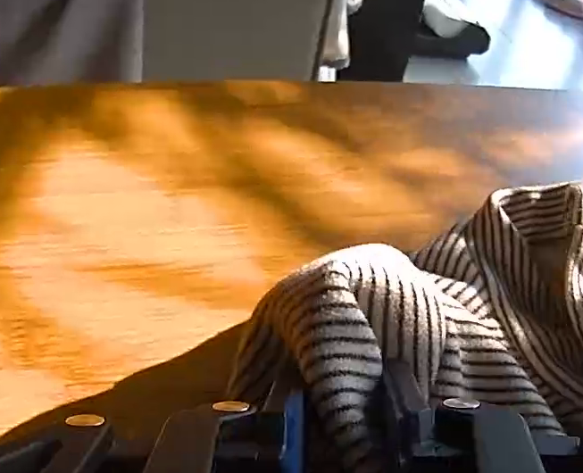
What is the Euclidean distance between the surface at x=581, y=333 and the surface at x=45, y=368?
0.161 meters

i need the depth for the surface at x=152, y=460
0.085 meters

depth of the surface at x=581, y=333
0.179 meters

From where this photo was taken, how far away is the surface at x=111, y=45?
0.657 meters

Camera distance of the surface at x=103, y=336?
0.208 meters

